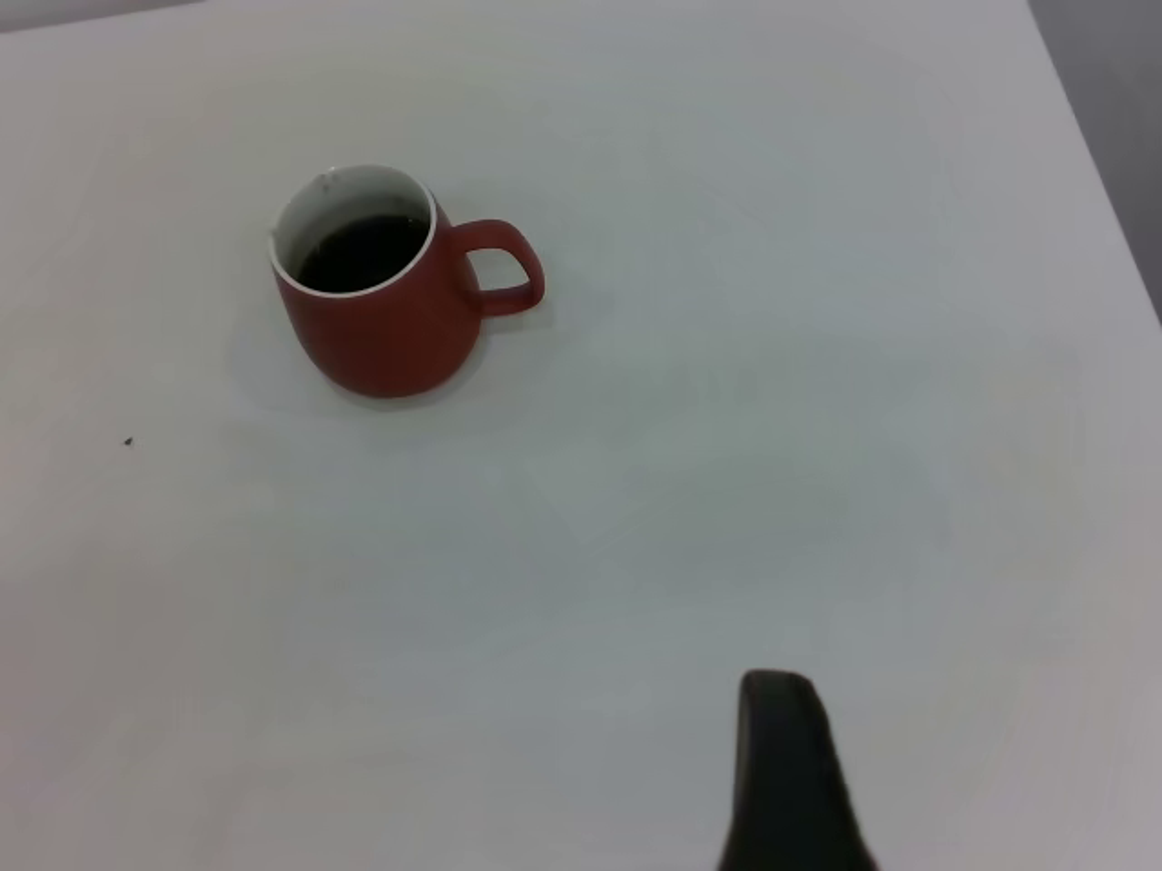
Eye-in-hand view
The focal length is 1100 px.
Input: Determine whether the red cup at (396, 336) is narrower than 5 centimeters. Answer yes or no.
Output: no
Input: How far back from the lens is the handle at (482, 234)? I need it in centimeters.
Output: The distance from the camera to the handle at (482, 234) is 55 centimeters.
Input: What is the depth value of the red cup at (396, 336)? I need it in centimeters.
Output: The z-distance from the camera to the red cup at (396, 336) is 53 centimeters.
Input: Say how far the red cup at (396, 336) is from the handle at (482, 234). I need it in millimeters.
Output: The segment joining the red cup at (396, 336) and the handle at (482, 234) has a length of 71 millimeters.
